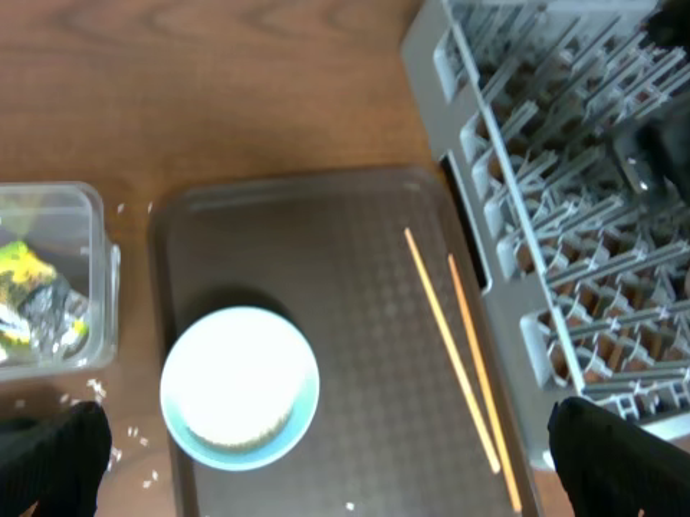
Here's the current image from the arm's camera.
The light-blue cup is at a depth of 37.5 cm.
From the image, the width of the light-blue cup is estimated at 12.0 cm.
